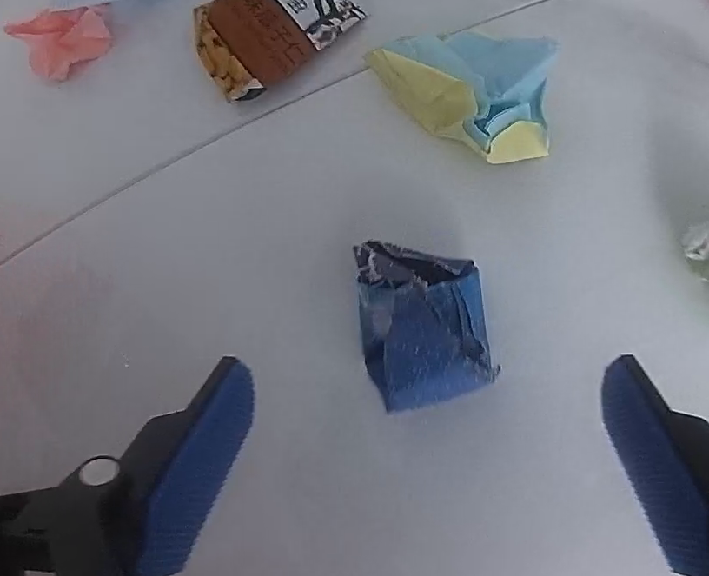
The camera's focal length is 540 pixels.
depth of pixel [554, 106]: 17 cm
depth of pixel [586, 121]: 16 cm
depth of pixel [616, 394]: 10 cm
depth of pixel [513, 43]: 15 cm
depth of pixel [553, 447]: 14 cm
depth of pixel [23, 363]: 19 cm
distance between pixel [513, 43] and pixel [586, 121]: 4 cm
